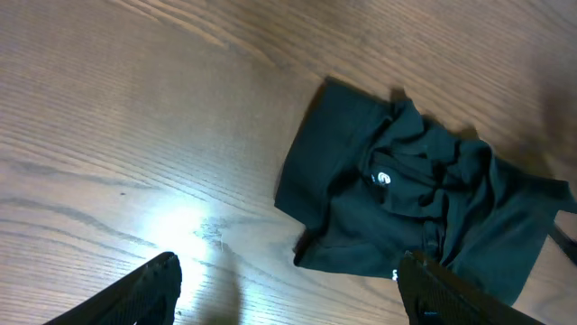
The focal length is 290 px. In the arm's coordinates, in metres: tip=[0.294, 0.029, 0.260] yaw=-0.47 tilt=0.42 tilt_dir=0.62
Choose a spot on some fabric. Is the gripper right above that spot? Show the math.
Fabric: at (393, 189)
Where the gripper would land: (244, 171)
Error right in the image ≈ 0.184 m
Error up in the image ≈ -0.020 m
Image right, in the arm's axes = (cos(yaw), sin(yaw)) = (cos(-0.47), sin(-0.47)) = (0.892, -0.453)
Image up, in the arm's axes = (-sin(yaw), cos(yaw)) = (0.453, 0.892)
Move = error right × image right + error up × image up = 0.184 × (0.892, -0.453) + (-0.020) × (0.453, 0.892) = (0.155, -0.101) m
Target = tip + move = (0.294, 0.029) + (0.155, -0.101) = (0.449, -0.072) m
Distance to move = √(0.155² + (-0.101)²) = 0.185 m
Lined up (within 0.02 m)? 0.185 ≥ 0.02, so no
